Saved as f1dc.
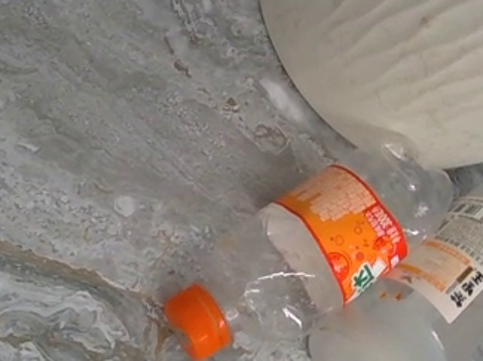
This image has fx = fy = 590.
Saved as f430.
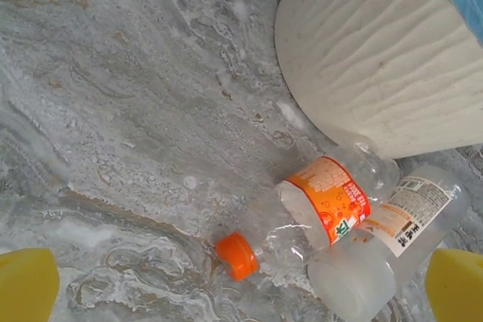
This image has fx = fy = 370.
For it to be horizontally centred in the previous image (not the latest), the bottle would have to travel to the left.
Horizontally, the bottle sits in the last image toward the right.
